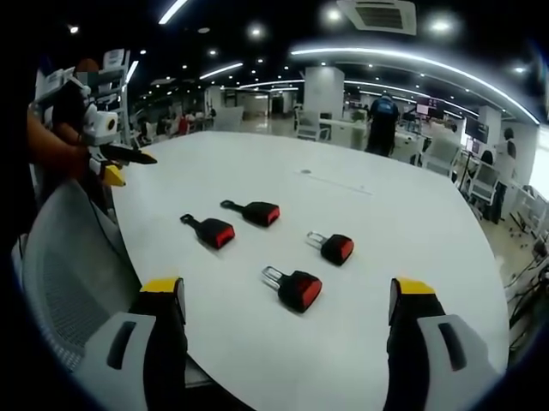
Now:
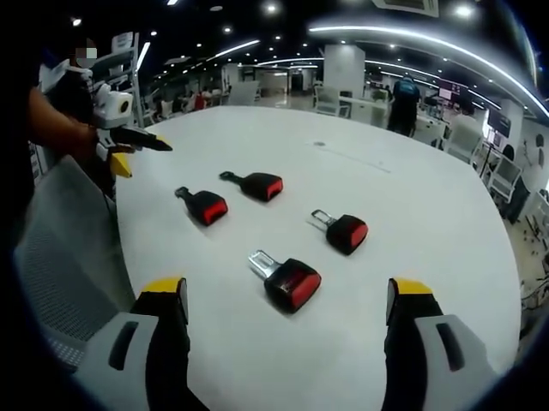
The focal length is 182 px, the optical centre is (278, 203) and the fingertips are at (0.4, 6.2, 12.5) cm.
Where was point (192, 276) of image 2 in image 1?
[209, 290]
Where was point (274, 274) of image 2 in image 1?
[285, 284]
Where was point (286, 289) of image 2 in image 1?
[296, 294]
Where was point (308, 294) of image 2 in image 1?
[313, 297]
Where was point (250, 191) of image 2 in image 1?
[250, 218]
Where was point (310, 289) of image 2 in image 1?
[314, 293]
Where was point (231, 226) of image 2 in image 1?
[239, 248]
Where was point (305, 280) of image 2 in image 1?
[311, 286]
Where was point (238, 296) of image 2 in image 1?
[255, 304]
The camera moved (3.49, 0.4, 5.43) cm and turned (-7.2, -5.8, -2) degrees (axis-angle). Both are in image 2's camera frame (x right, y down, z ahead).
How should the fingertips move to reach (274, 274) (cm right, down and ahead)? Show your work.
Same point in image 1: (285, 284)
Lens distortion: small
Corrected for the turn = (285, 284) rotated by (7.2, 5.8, 2) degrees = (301, 259)
Shift in x = 301 - 274 = 27 px
Pixels from centre = 301 - 278 = 23 px
Depth = (focal length · move right - pixels from centre · move ahead) / shift = (182 · 3.49 - 23 · 5.43) / 27 = (635.18 - 124.89) / 27 = 510.29 / 27 = 18.9 cm
Right of the camera ≈ -0.4 cm
Down from the camera ≈ 7.9 cm
From the fingertips = (right, down, depth) - fingertips = (-0.4, 7.9, 18.9) - (0.4, 6.2, 12.5) = (-0.8, 1.7, 6.4) cm
Would the fingertips close on that exact spot? no
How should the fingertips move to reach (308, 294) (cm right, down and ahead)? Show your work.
Same point in image 1: (313, 297)
Lens distortion: too large to triangulate
Depth ≈ 17.1 cm
Right of the camera ≈ 3.1 cm
Down from the camera ≈ 9.6 cm
From the fingertips = (right, down, depth) - fingertips = (3.1, 9.6, 17.1) - (0.4, 6.2, 12.5) = (2.7, 3.4, 4.6) cm
Would the fingertips close on that exact spot? no
